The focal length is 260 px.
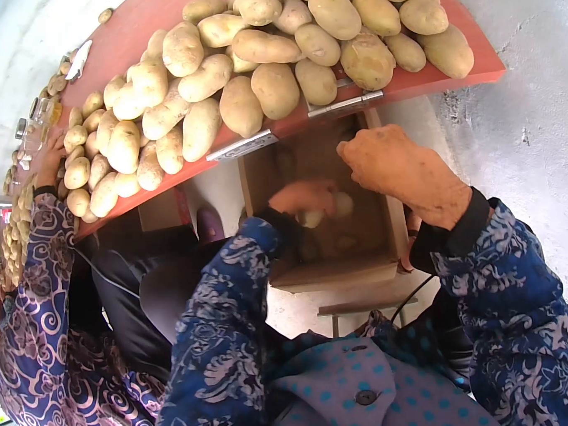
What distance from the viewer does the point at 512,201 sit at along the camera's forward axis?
35.1 cm

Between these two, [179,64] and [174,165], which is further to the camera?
[174,165]

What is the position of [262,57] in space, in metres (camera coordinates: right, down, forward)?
(-0.031, -0.182, 0.262)

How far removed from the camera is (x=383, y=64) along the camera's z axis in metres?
0.25

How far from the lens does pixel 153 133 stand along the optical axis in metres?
0.31

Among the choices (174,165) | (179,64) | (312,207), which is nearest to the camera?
(179,64)

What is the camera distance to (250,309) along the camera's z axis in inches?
12.67

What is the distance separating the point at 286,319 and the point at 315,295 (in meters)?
0.12

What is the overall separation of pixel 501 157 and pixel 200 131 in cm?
52.5

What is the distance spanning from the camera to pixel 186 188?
0.82m

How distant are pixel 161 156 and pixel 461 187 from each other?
373mm

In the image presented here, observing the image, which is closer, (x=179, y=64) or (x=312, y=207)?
(x=179, y=64)

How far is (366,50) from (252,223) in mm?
263

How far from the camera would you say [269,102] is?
0.928 ft

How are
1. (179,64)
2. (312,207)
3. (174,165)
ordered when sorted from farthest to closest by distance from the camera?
(312,207), (174,165), (179,64)

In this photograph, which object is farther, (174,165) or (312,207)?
(312,207)

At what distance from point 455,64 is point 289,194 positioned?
0.29 m

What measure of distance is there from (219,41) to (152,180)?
0.731ft

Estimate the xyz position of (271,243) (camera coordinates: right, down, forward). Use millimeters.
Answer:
(-17, 41, 341)

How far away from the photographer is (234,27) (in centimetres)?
26.2

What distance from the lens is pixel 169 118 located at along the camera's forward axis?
1.022 feet

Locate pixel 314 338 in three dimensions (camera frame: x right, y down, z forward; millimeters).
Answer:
(45, 211, 391)

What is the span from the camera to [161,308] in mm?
328
